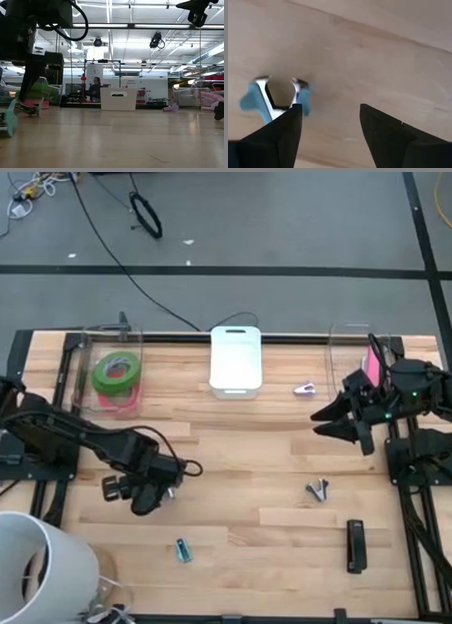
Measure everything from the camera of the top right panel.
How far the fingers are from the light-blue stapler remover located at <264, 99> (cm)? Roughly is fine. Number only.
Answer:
5
